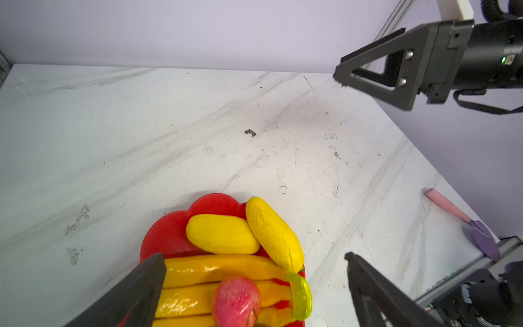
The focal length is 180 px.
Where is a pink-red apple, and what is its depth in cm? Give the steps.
Location: (236, 300)
Endpoints: (213, 301), (261, 301)
Size in pixels = 261 − 213 = 48 px
Real size ≈ 5.6 cm
Distance from the camera = focal length × real size / size in pixels = 180 × 5.6 / 48 = 21.0 cm
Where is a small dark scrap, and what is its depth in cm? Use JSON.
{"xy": [250, 132], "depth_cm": 49.4}
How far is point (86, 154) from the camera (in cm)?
36.3
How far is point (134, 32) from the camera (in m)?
0.494
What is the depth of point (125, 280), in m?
0.073
